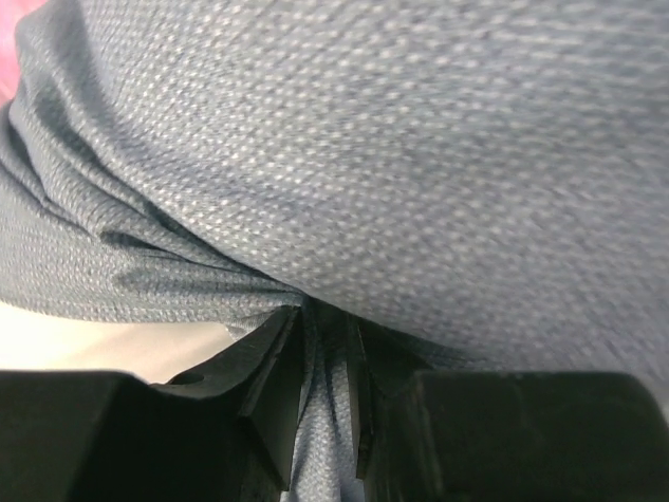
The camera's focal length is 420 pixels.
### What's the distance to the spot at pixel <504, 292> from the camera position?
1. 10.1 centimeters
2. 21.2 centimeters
1

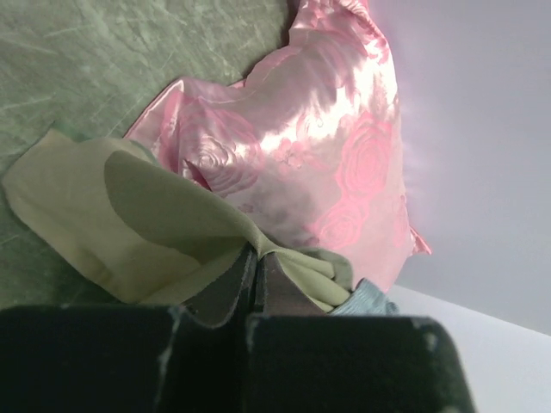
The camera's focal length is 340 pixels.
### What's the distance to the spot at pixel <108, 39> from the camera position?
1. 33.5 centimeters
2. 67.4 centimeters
1

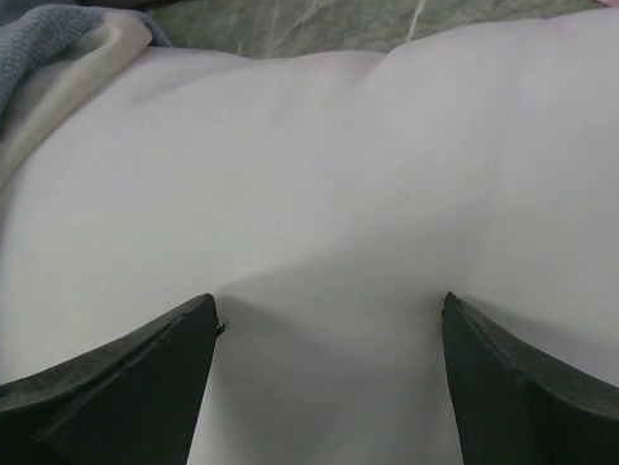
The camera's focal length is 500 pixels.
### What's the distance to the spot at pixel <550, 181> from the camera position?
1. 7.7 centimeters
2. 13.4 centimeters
2

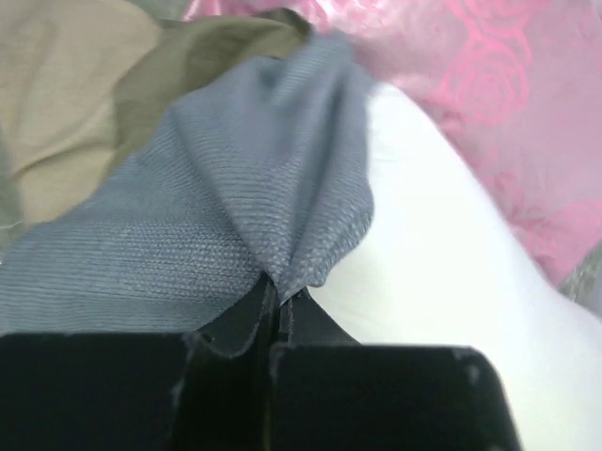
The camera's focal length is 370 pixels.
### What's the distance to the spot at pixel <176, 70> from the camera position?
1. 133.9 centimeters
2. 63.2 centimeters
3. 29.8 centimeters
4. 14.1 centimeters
3

